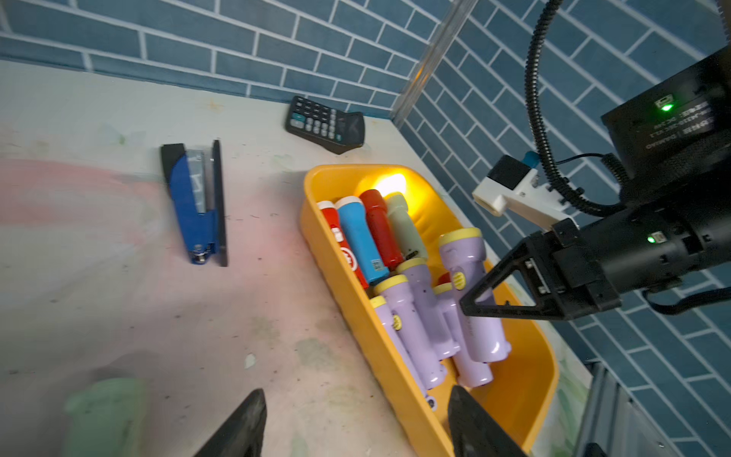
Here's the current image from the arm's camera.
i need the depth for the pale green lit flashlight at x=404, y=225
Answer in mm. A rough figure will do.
About 385 mm.
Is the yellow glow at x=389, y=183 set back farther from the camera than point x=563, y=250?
Yep.
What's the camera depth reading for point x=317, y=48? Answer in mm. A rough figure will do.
About 476 mm.
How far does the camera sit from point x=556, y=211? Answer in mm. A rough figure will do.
About 222 mm.
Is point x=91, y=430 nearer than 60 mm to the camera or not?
Nope.
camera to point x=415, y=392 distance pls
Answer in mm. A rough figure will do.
About 213 mm.
